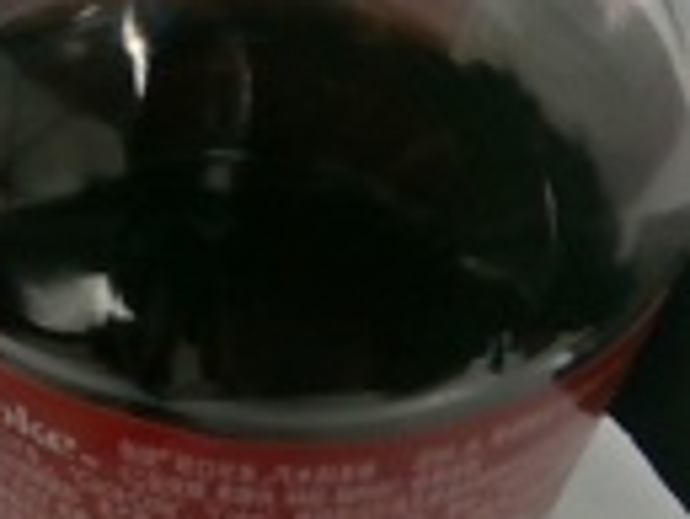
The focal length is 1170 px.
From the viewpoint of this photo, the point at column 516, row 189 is 6.9 cm away.
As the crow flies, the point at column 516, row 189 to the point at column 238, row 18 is 1.9 cm.
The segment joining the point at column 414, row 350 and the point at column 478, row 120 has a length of 1.3 cm.
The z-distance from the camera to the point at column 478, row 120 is 6.8 cm.
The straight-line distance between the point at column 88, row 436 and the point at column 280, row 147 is 2.0 cm.
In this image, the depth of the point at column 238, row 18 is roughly 6.3 cm.
